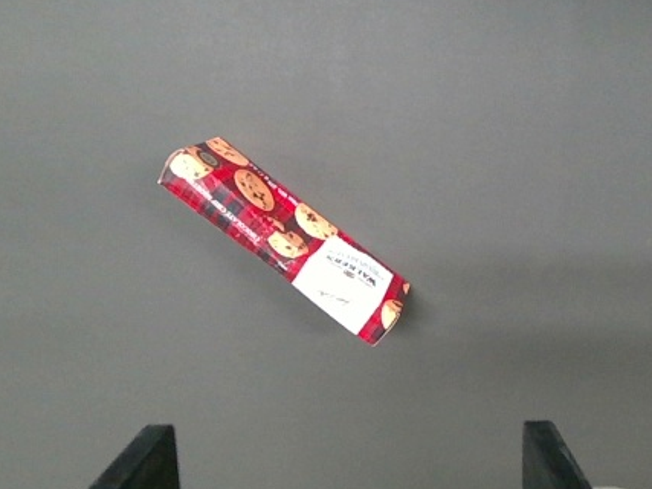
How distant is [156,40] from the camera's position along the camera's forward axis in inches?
21.52

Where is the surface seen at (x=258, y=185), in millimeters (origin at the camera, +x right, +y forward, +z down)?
(-58, 536, -52)

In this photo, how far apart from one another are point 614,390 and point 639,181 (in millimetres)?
217

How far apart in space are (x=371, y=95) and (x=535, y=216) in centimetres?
19.1

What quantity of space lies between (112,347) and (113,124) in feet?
0.72

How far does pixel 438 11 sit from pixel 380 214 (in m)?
0.19

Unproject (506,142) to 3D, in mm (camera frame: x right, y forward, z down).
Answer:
(167, 533, -94)

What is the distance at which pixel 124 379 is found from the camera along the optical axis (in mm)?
627

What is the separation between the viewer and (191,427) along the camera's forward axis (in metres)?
0.65

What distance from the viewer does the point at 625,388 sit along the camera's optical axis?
0.58 m

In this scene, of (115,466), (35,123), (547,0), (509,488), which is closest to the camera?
(115,466)

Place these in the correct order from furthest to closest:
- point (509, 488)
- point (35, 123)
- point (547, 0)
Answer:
point (509, 488) > point (35, 123) > point (547, 0)

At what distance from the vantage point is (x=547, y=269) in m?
0.56

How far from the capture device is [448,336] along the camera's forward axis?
1.919 ft

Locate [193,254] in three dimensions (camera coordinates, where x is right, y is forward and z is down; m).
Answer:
(-0.127, 0.589, 0.009)

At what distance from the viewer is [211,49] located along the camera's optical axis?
1.782ft

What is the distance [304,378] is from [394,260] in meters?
0.15

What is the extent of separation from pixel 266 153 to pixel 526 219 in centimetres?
25.3

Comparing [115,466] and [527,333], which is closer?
[115,466]

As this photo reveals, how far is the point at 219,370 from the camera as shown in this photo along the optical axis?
0.61m

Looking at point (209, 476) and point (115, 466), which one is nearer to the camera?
point (115, 466)

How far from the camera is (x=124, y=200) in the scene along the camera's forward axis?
0.58 meters

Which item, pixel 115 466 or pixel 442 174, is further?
pixel 442 174
